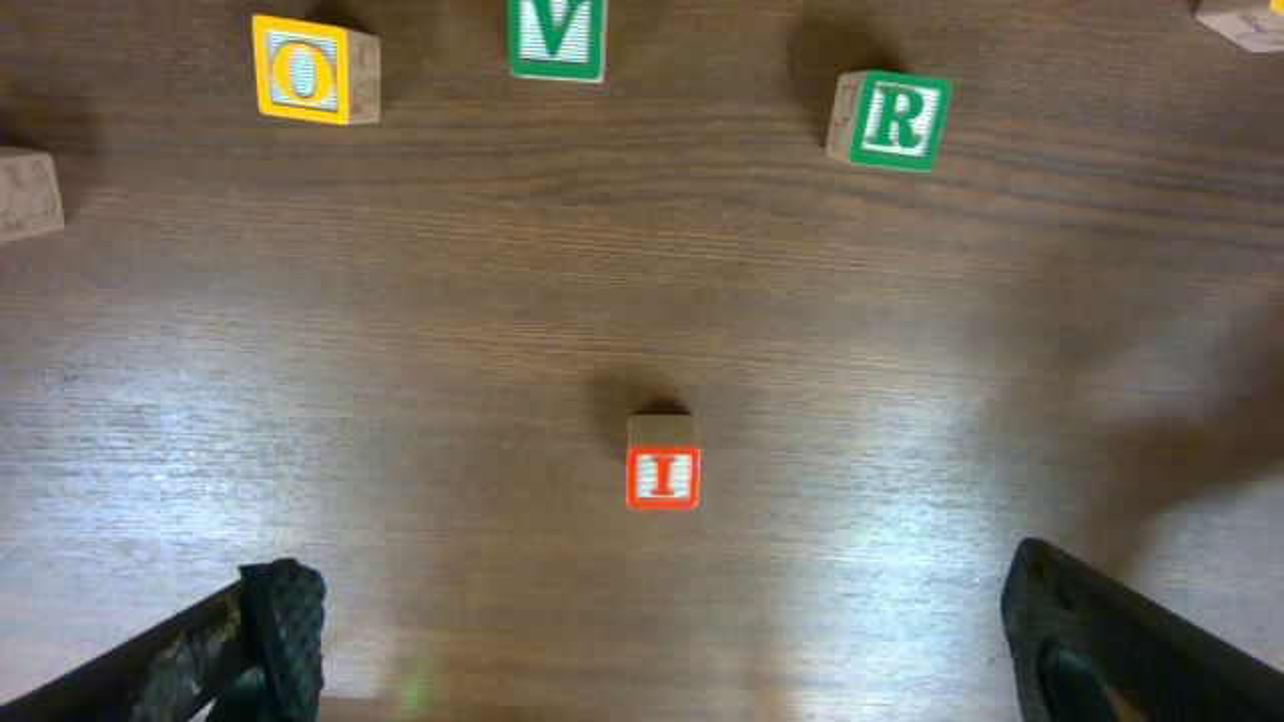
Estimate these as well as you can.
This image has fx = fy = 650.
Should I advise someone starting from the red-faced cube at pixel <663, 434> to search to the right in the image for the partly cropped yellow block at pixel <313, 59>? no
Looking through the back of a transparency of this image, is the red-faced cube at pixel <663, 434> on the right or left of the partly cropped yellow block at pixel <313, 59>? left
